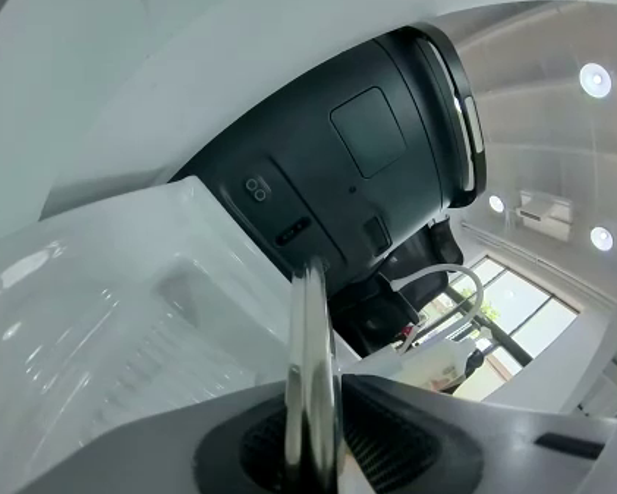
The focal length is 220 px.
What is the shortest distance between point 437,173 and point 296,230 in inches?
14.69

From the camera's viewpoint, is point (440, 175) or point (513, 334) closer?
point (440, 175)

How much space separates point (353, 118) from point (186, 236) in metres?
0.36

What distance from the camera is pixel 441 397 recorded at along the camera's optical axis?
0.207 feet

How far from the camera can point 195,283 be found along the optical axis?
234 mm

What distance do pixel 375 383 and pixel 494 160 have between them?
6.53 metres

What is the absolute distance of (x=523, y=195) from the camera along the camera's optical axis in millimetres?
3847

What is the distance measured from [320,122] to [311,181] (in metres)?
0.11

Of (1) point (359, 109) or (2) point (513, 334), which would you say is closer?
(1) point (359, 109)

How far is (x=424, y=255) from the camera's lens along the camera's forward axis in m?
1.07

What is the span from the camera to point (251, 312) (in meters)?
0.27

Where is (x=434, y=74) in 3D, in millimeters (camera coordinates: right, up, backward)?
(251, 372, -362)

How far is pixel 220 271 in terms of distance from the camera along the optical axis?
0.26 m

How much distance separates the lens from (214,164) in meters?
0.40

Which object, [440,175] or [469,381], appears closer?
[440,175]

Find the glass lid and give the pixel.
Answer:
(307,351)

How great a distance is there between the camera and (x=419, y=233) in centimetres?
101.7

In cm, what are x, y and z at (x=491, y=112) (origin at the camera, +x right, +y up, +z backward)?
(391.0, 311.2, -357.9)
